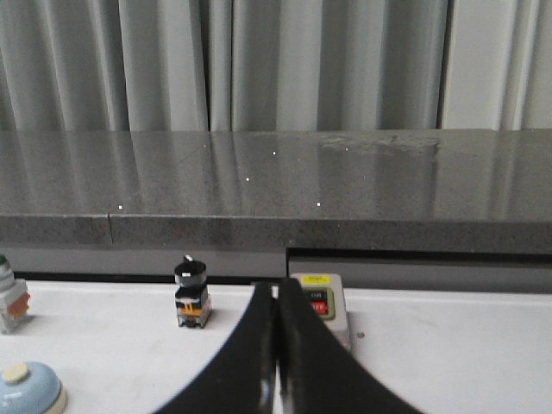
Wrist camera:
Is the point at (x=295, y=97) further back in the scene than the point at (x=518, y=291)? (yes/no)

Yes.

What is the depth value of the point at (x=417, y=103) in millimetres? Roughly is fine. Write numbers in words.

One thousand ninety-four millimetres.

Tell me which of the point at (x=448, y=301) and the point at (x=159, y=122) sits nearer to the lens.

The point at (x=448, y=301).

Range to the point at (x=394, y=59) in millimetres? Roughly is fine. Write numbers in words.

One thousand seventy-two millimetres.

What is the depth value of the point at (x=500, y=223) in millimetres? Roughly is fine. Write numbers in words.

Four hundred eighty-two millimetres.

